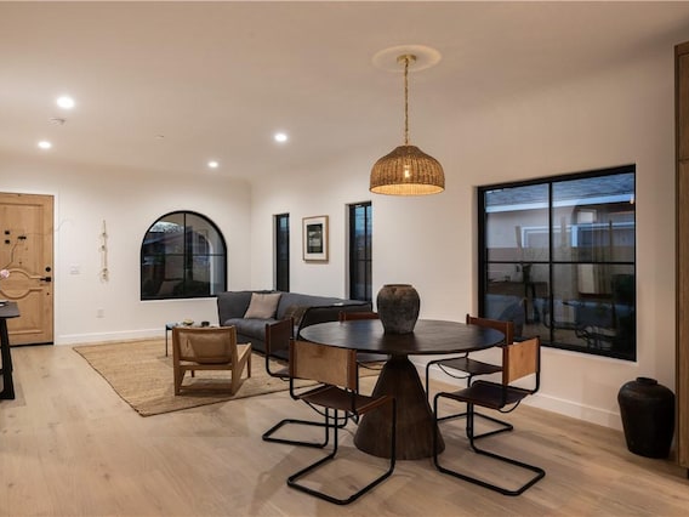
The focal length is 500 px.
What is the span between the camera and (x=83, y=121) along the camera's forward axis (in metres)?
4.80

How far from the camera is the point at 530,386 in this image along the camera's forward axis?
4168 mm

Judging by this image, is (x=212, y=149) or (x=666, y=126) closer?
(x=666, y=126)

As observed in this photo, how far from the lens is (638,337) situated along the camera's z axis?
350cm

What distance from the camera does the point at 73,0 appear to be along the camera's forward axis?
2533 millimetres

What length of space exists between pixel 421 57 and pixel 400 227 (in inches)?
92.4

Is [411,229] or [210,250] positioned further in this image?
[210,250]

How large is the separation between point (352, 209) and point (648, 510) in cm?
447

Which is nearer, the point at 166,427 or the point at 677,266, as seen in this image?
the point at 677,266

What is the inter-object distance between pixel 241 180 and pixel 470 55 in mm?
5746

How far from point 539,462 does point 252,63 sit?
3.13m

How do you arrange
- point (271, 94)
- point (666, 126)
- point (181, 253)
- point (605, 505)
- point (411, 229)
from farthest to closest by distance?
1. point (181, 253)
2. point (411, 229)
3. point (271, 94)
4. point (666, 126)
5. point (605, 505)

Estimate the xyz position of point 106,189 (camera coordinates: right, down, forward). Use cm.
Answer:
(-350, -101, 722)

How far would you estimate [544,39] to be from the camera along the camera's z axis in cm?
307

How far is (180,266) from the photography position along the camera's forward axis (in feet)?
26.1

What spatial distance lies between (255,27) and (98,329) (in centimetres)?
575

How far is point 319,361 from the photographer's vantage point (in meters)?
2.69

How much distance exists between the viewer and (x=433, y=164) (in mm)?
3199

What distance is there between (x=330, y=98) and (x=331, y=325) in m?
1.90

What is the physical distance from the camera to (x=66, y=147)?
5957mm

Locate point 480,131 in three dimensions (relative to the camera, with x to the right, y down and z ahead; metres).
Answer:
(1.24, -1.15, 4.58)

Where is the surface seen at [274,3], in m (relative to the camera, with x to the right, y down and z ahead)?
(-0.36, -1.32, 2.58)

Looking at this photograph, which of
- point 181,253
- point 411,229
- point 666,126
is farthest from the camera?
point 181,253
